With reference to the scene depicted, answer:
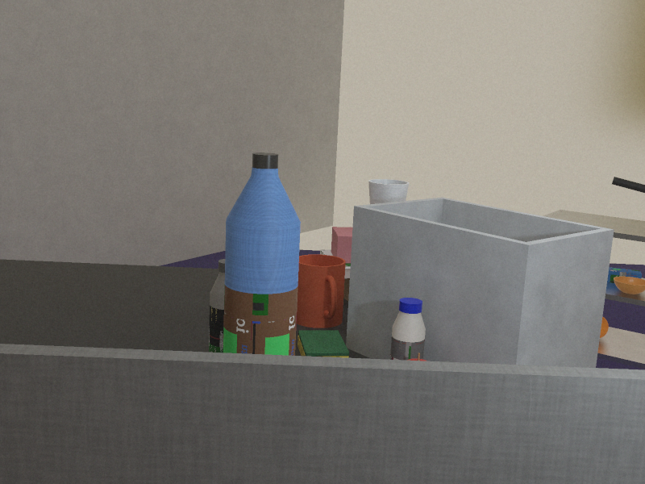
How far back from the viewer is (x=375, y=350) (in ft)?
3.581

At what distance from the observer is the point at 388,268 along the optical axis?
1.054m

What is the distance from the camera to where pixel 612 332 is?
7.581ft

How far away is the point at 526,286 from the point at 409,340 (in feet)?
0.548

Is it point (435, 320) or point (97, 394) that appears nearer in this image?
point (97, 394)

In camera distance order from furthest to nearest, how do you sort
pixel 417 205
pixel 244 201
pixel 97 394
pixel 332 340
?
pixel 417 205, pixel 332 340, pixel 244 201, pixel 97 394

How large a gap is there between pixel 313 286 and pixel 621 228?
125.1 cm

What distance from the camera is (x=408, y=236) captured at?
3.342 ft

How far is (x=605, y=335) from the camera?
7.468 feet

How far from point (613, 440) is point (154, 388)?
353 millimetres

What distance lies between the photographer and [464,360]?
0.966 meters

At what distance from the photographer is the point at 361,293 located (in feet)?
3.612

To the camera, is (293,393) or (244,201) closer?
(293,393)

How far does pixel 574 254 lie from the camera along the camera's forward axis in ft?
3.110

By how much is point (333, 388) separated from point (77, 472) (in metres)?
0.208

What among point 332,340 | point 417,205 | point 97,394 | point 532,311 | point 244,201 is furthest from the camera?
point 417,205

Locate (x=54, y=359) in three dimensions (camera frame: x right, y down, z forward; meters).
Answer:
(-0.199, 0.087, 0.553)

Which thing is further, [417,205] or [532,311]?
[417,205]

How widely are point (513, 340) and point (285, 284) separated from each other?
287 millimetres

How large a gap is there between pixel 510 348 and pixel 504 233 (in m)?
0.262

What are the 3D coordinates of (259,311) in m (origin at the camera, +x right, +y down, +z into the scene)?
(-0.073, 0.080, 0.857)

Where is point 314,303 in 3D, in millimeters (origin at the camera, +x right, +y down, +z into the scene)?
(-13, 101, 1217)

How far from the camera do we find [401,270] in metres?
1.035
